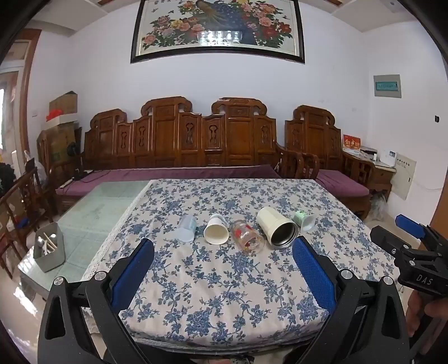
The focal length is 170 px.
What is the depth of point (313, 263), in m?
0.079
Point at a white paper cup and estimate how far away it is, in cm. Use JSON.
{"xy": [217, 231], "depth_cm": 47.6}
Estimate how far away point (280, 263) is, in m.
0.412
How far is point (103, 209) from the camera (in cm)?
63.9
